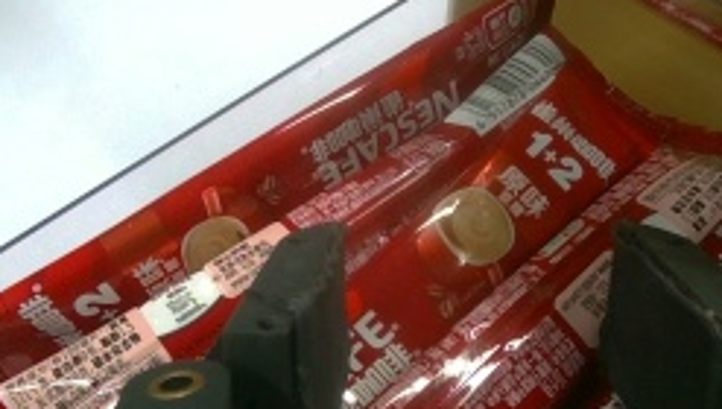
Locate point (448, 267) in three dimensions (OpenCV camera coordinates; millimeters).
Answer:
(16, 11, 113)

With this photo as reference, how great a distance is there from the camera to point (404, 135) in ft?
0.45

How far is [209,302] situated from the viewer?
0.374ft

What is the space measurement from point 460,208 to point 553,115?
0.03 meters

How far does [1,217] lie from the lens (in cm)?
20.0

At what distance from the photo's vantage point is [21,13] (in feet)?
0.88

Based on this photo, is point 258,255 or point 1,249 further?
point 1,249

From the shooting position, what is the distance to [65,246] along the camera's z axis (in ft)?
0.63

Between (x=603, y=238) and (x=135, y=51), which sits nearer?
(x=603, y=238)

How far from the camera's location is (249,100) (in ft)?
0.77

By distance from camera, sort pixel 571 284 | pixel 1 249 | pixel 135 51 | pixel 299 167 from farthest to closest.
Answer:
1. pixel 135 51
2. pixel 1 249
3. pixel 299 167
4. pixel 571 284

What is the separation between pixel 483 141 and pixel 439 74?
0.02 meters

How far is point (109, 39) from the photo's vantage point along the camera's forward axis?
25.8 cm

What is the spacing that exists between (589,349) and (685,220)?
0.110 ft

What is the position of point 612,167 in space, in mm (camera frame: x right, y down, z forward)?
(52, -8, 128)

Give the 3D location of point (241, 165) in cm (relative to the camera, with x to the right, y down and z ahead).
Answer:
(-2.2, -0.7, 12.4)

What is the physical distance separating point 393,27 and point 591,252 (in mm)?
174

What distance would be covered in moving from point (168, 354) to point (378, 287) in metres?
0.04

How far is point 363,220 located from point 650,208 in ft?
0.18

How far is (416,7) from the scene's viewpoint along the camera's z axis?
0.898 ft

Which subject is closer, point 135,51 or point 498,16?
point 498,16

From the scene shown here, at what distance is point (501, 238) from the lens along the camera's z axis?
11.7 cm

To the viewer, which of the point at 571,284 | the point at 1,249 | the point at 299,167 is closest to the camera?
the point at 571,284
